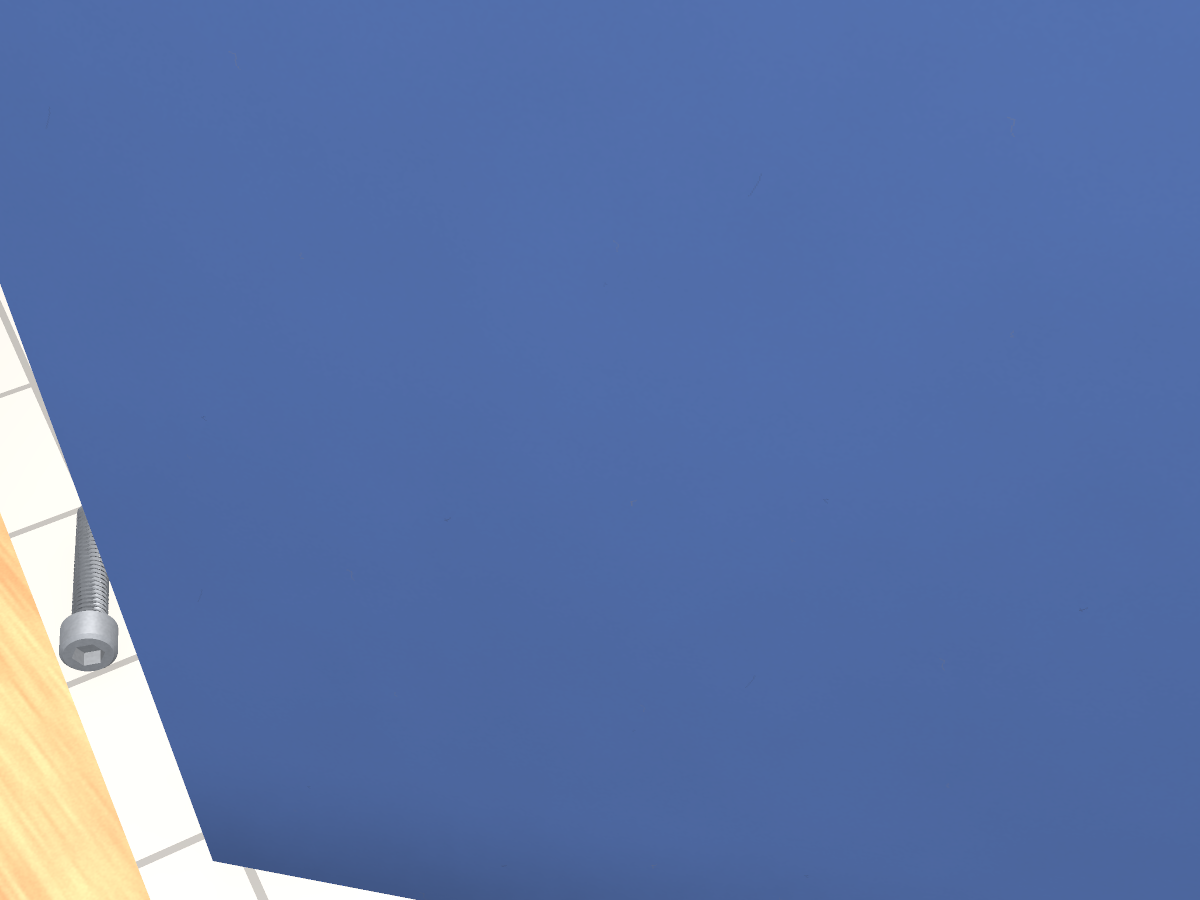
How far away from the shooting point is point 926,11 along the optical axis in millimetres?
182

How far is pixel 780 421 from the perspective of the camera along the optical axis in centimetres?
22.6

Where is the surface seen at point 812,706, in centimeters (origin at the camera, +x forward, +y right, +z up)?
(26.5, 3.3, -3.9)

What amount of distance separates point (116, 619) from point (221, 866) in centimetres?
7.5

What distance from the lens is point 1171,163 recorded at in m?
0.187

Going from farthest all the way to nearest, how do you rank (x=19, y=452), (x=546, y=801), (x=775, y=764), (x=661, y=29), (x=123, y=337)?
(x=19, y=452), (x=546, y=801), (x=775, y=764), (x=123, y=337), (x=661, y=29)

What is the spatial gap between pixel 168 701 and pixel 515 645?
74mm

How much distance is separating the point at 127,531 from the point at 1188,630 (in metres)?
0.162

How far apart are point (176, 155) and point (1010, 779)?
15.4 centimetres

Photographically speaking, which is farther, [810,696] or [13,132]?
[810,696]

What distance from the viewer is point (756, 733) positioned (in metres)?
0.273

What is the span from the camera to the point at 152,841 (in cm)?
34.8

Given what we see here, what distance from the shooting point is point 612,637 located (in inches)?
10.45

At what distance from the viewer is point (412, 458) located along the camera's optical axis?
248 millimetres

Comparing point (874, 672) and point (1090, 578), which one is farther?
point (874, 672)

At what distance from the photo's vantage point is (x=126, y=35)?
0.685 feet

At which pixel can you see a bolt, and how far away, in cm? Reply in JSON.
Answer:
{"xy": [89, 608], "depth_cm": 38.2}

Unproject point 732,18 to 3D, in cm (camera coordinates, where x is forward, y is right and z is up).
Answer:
(18.8, 1.4, 4.7)
